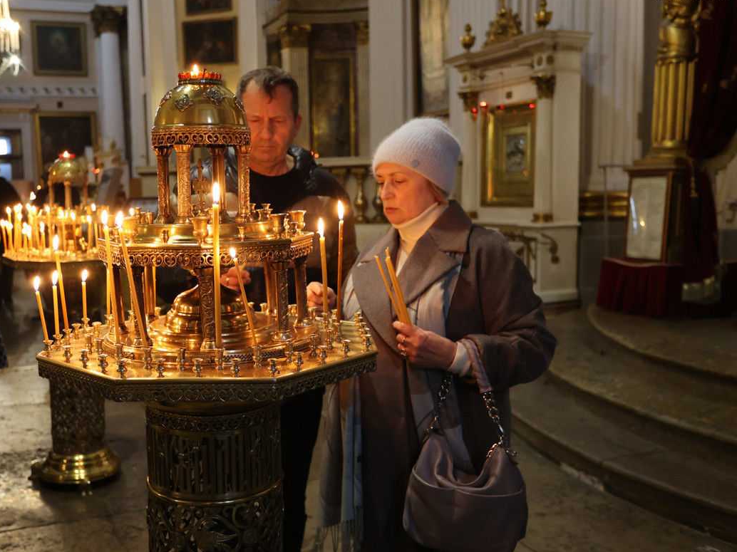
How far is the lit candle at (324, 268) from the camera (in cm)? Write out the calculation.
Edges: (320, 219), (325, 313)
True span ≈ 24.0 cm
Span in pixels = √((325 - 320)² + (313 - 219)²) = 94 px
Focal length ≈ 760 px
Depth = focal length · true span / span in pixels = 760 · 24.0 / 94 = 194.0 cm
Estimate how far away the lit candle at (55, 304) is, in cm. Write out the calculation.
Edges: (54, 270), (56, 336)
True span ≈ 15.9 cm
Span in pixels = √((56 - 54)² + (336 - 270)²) = 66 px
Depth = focal length · true span / span in pixels = 760 · 15.9 / 66 = 183.1 cm
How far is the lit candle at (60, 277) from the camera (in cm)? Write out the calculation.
Edges: (54, 234), (66, 331)
True span ≈ 25.3 cm
Span in pixels = √((66 - 54)² + (331 - 234)²) = 98 px
Depth = focal length · true span / span in pixels = 760 · 25.3 / 98 = 196.2 cm
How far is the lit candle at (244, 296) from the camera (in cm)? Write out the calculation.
Edges: (231, 247), (257, 345)
True span ≈ 22.1 cm
Span in pixels = √((257 - 231)² + (345 - 247)²) = 101 px
Depth = focal length · true span / span in pixels = 760 · 22.1 / 101 = 166.3 cm
